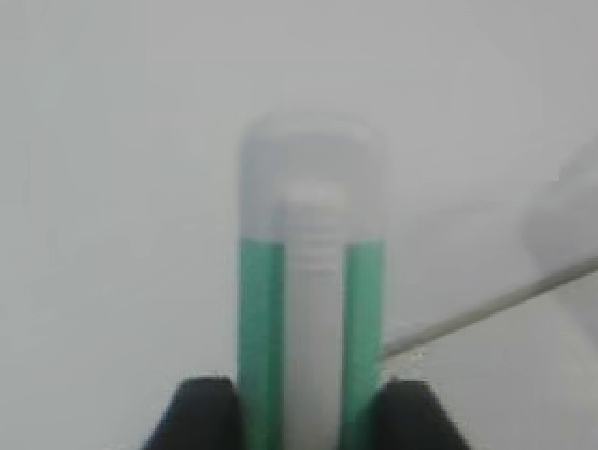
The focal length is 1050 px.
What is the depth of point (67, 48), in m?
0.41
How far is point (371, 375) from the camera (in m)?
0.11
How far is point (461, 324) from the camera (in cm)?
33.4
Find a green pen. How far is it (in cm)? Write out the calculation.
Location: (280, 257)
Edges: (245, 422), (365, 424)
Size in the image = sqrt((365 - 245)^2 + (424 - 422)^2) = 120 px
Actual size: about 1.3 cm
Distance = focal length * actual size / size in the image = 1050 * 1.3 / 120 = 11.4 cm
